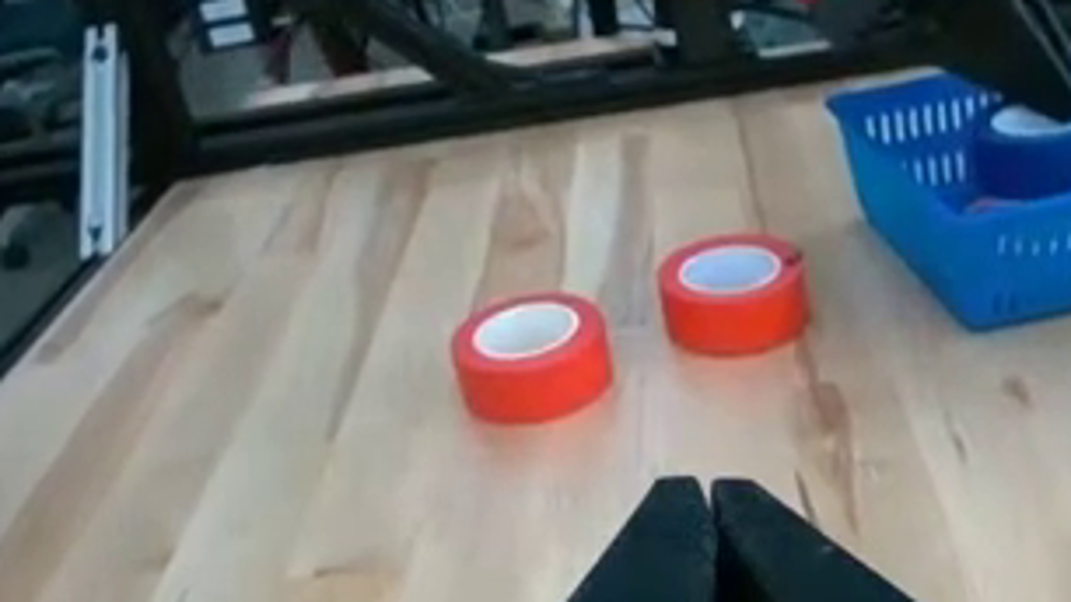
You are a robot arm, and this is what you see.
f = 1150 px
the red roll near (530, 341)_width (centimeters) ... 6
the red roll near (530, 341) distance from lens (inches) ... 18
